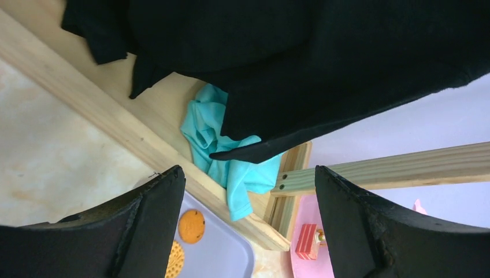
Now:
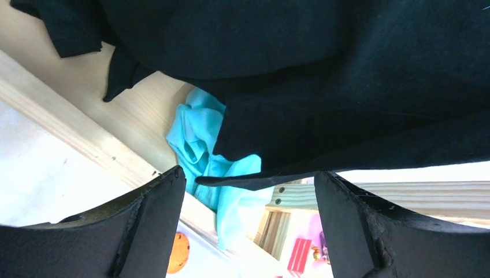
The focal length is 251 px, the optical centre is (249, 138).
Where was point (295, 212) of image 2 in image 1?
[298, 195]
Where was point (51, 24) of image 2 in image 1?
[91, 39]
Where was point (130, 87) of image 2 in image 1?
[150, 87]
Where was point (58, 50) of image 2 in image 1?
[95, 58]
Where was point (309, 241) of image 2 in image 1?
[314, 225]
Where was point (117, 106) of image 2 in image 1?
[140, 104]
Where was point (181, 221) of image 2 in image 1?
[196, 199]
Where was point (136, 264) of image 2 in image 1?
on the gripper
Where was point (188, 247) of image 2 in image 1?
[204, 222]
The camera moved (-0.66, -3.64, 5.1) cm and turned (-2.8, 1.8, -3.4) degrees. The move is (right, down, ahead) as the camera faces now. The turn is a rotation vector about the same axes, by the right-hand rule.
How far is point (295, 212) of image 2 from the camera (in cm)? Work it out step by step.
Match in image 1: (298, 195)
Lens distortion: small
With the camera's turn undone = (298, 195) rotated by (2.8, -1.8, 3.4) degrees = (286, 184)
Disparity in y = 184 - 212 = -28 px
Pixels from centre = 184 - 138 = 46 px
Depth = (focal length * move down - pixels from centre * move ahead) / disparity = (251 * (-3.64) - 46 * 5.1) / (-28) = (-913.64 - 234.6) / (-28) = -1148.24 / (-28) = 41.0 cm
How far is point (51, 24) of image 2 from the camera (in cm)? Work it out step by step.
Match in image 1: (91, 39)
Lens distortion: small
With the camera's turn undone = (91, 39) rotated by (2.8, -1.8, 3.4) degrees = (83, 12)
Disparity in x = 83 - 51 = 32 px
Pixels from centre = 83 - 249 = -166 px
Depth = (focal length * move right - pixels from centre * move ahead) / disparity = (251 * (-0.66) - (-166) * 5.1) / 32 = (-165.66 - (-846.6)) / 32 = 680.94 / 32 = 21.3 cm
